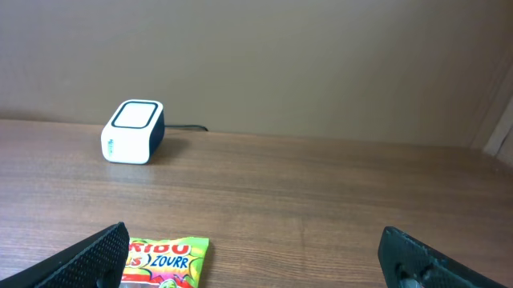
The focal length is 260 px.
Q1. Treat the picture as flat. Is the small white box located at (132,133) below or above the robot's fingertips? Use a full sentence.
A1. The small white box located at (132,133) appears above the robot's fingertips in the picture.

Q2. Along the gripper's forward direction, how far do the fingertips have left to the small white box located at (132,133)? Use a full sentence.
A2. The forward offset of the small white box located at (132,133) from the gripper's fingertips along the gripper's pointing direction is 0.360 meters.

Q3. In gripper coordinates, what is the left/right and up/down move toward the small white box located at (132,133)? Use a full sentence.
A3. The alignment correction needed for the small white box located at (132,133) in the end effector's frame is 0.222 meters to the left and 0.107 meters down.

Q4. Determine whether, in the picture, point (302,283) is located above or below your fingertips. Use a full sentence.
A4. In the picture, point (302,283) is below the fingertips.

